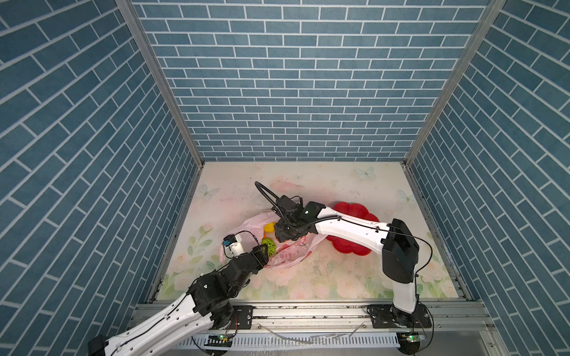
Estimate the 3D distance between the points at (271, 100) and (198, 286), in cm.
77.5
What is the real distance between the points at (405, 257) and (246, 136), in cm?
91.5
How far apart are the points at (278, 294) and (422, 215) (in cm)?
74.3
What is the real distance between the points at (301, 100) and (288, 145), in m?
0.28
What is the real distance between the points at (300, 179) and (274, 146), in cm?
23.4
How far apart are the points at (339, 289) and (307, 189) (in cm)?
49.1
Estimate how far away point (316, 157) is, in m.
1.24
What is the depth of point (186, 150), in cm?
113.5
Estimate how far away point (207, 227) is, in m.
0.98
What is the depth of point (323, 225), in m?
0.57
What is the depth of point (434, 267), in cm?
87.4
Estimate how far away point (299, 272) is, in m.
0.85
